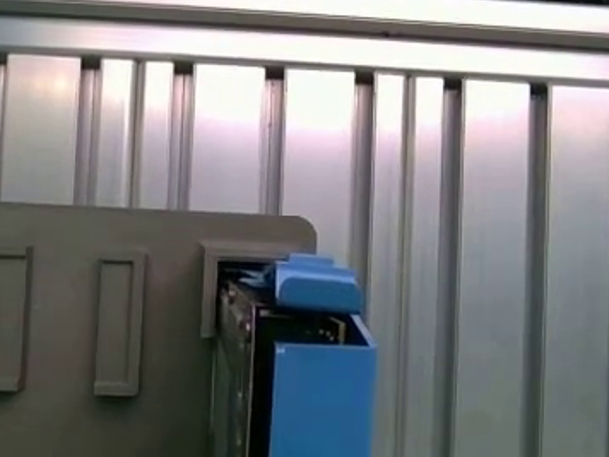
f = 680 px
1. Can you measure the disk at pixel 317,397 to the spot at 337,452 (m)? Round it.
It's about 0.01 m.
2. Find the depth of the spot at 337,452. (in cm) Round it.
13 cm, roughly.
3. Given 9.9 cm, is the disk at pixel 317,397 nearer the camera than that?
no
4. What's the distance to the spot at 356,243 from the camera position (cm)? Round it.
It's roughly 30 cm from the lens.
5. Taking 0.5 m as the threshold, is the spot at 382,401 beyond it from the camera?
no
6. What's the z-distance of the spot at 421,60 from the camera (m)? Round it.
I'd estimate 0.30 m.
